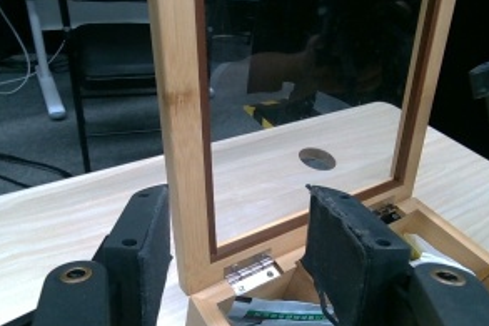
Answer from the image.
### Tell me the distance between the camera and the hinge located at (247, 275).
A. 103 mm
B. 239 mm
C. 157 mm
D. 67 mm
B

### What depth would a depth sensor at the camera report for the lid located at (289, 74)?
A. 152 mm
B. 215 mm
B

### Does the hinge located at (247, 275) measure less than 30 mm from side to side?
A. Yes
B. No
A

